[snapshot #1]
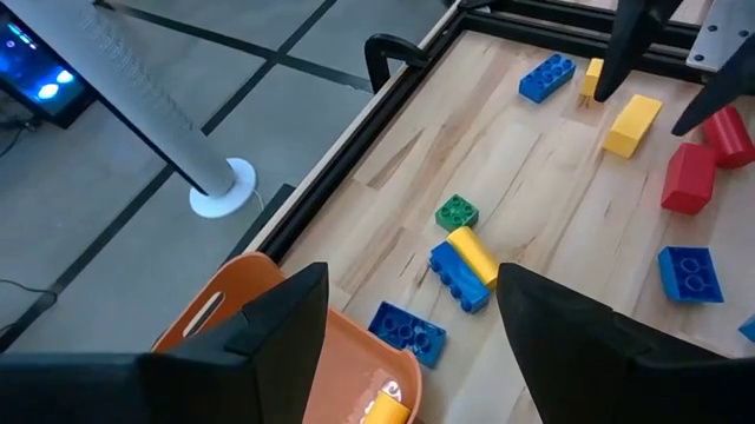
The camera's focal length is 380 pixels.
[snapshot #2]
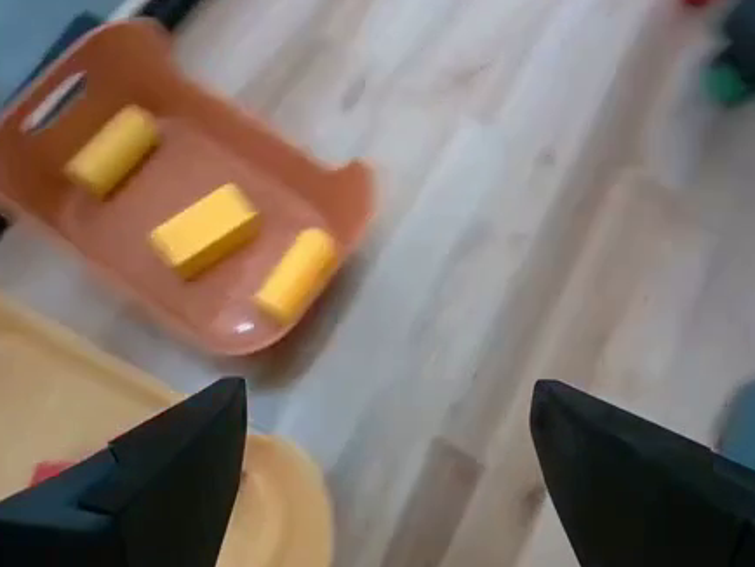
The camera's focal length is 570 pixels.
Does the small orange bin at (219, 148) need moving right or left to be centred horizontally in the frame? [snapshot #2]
Right.

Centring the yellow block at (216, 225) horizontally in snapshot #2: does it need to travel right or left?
Right.

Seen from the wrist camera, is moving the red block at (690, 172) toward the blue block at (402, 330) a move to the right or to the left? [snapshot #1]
Left.

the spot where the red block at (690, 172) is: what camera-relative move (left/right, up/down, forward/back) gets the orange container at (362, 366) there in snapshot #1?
30.7 cm right, 17.9 cm up, 0.6 cm forward.

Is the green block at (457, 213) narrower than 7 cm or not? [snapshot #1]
Yes.

